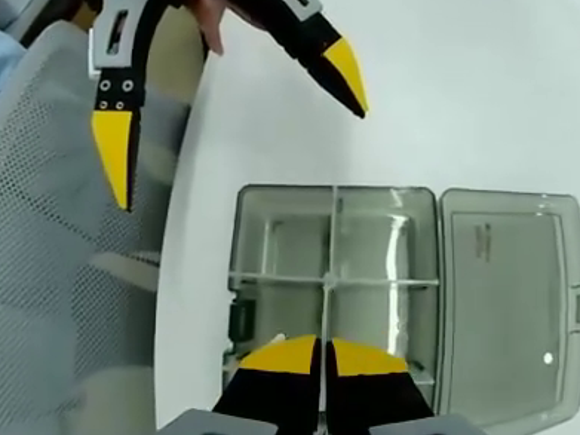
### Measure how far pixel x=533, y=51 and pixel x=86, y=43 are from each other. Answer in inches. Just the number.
16.6

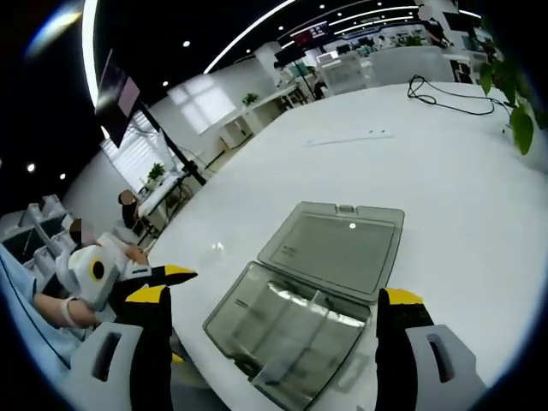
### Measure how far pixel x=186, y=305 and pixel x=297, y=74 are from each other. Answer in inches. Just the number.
157.7

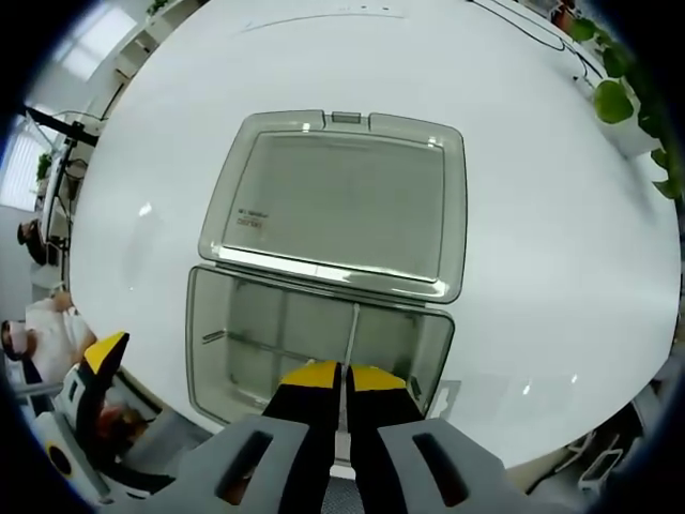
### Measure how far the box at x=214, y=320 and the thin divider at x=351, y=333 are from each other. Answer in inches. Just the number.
4.1

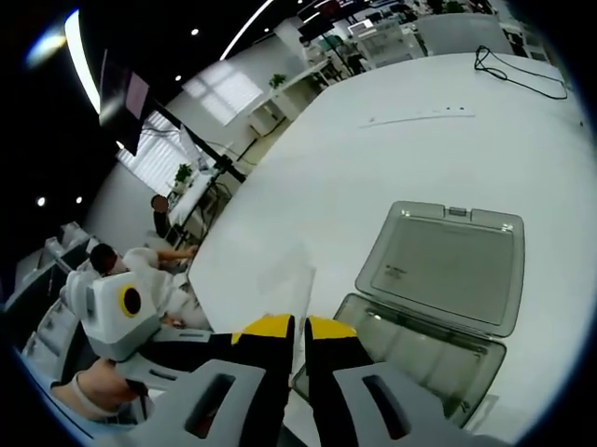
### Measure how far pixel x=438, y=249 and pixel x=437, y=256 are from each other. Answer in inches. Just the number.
0.3

